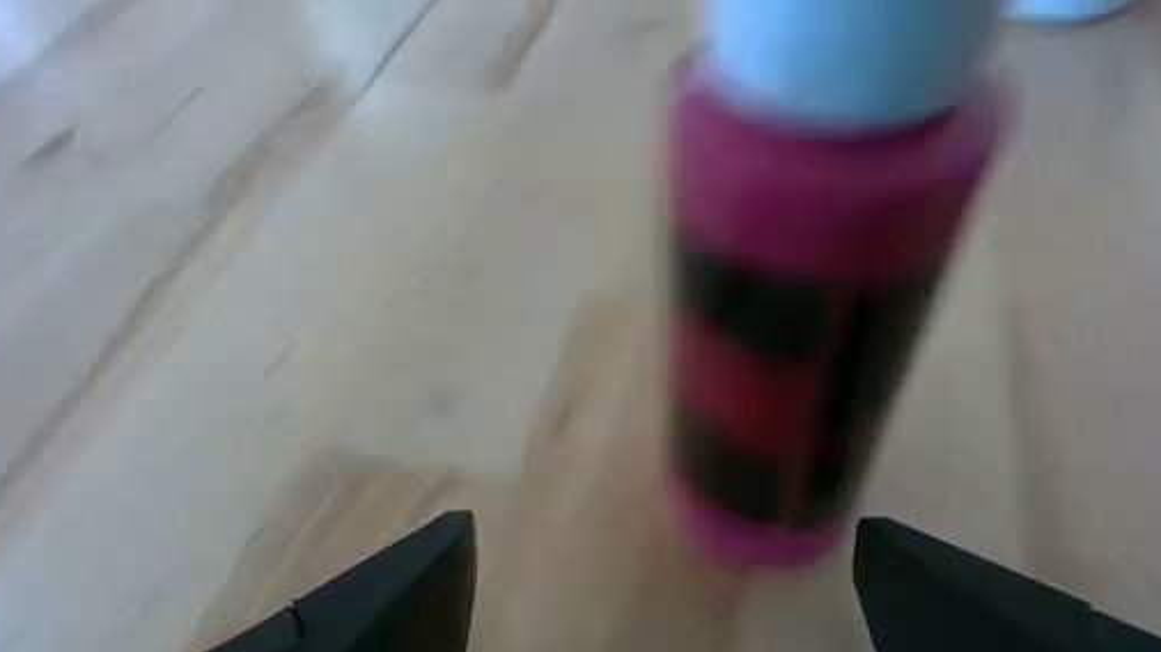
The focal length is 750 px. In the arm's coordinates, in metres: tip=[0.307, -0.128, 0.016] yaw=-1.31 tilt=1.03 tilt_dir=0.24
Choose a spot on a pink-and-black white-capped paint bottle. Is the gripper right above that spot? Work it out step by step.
Pink-and-black white-capped paint bottle: at (836, 102)
Spot straight below the gripper: (661, 591)
Offset right in the picture ≈ 0.011 m
Offset up in the picture ≈ 0.009 m
Picture right, in the arm's axes = (cos(yaw), sin(yaw)) = (cos(-1.31), sin(-1.31)) = (0.258, -0.966)
Picture up, in the arm's axes = (-sin(yaw), cos(yaw)) = (0.966, 0.258)
Move = offset right * picture right + offset up * picture up = 0.011 * (0.258, -0.966) + 0.009 * (0.966, 0.258) = (0.012, -0.008) m
Target = tip + move = (0.307, -0.128) + (0.012, -0.008) = (0.319, -0.136) m
Distance to move = sqrt(0.012^2 + (-0.008)^2) = 0.014 m
Lined up (within 0.02 m)? 0.014 < 0.02, so yes
